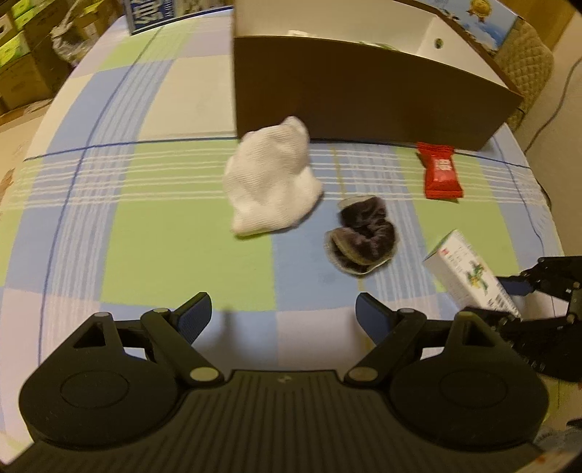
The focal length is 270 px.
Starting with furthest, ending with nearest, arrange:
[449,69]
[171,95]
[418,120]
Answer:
[171,95], [418,120], [449,69]

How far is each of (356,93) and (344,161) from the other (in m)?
0.07

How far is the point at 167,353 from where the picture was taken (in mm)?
68

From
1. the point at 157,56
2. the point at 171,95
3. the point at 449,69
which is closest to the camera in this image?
the point at 449,69

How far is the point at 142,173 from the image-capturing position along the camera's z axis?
0.24m

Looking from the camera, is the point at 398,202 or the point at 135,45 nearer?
the point at 398,202

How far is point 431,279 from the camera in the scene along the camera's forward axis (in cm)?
22.3

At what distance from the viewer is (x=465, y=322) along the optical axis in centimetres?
7.8

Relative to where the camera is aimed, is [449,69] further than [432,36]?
No

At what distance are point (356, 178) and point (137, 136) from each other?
0.24 metres

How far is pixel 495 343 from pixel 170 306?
20.5 cm

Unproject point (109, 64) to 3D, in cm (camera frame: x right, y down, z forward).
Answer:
(-29.0, -27.5, 31.4)

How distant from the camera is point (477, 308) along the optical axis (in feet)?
0.62

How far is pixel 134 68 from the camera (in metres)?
0.31

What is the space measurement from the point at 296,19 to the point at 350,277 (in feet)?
1.28

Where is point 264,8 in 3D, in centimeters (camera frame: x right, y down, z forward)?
(-3.0, -33.6, 30.8)

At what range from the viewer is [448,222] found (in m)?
0.25

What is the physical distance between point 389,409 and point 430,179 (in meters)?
0.27

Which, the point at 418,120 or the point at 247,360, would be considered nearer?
the point at 247,360

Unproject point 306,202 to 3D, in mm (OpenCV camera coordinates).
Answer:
(18, -24, 226)

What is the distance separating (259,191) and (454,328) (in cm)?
16.6

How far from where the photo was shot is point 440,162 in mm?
256

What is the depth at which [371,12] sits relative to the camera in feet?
1.04
